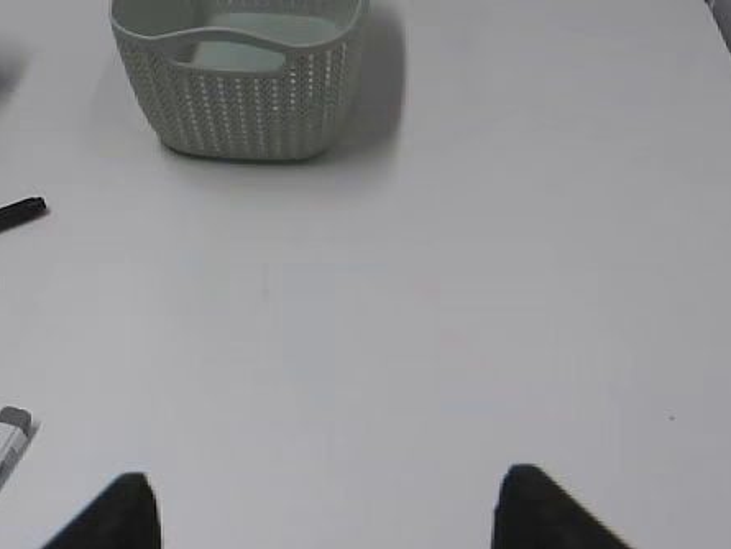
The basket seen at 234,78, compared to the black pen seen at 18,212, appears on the right side in the image.
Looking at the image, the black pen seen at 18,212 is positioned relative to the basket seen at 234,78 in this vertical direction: down.
